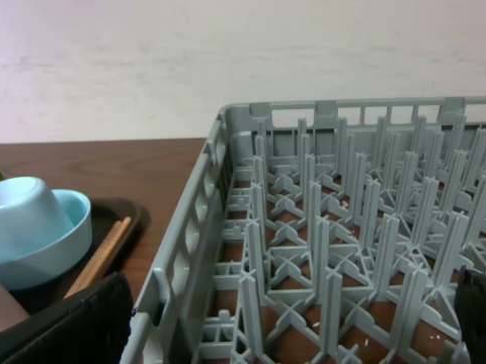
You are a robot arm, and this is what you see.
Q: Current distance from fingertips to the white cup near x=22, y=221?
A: 30.2 centimetres
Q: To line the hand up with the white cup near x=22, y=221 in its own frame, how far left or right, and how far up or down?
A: left: 23.4 centimetres, then down: 8.1 centimetres
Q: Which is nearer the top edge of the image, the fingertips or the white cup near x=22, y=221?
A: the white cup near x=22, y=221
